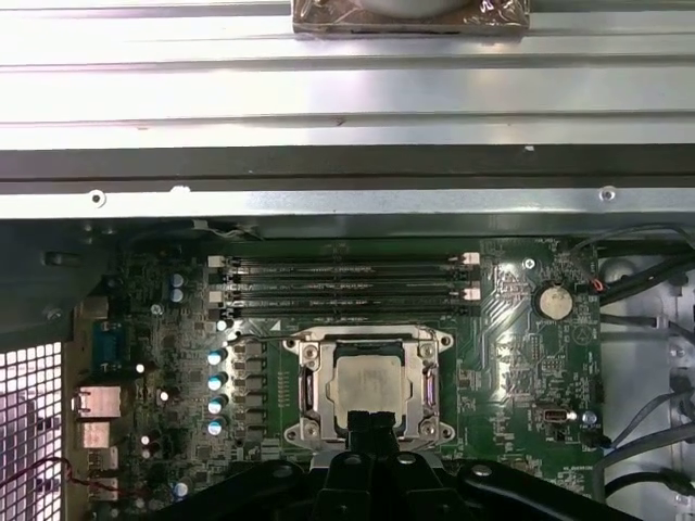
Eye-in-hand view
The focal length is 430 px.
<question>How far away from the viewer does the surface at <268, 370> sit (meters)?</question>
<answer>0.261 m</answer>
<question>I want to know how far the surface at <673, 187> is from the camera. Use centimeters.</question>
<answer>11.6 cm</answer>
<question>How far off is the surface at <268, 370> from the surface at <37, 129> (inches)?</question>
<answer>8.9 in</answer>
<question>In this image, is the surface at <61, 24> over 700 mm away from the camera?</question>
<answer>no</answer>
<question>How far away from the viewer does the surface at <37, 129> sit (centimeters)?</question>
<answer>28.7 cm</answer>
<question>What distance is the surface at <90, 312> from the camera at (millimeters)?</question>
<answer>238 mm</answer>
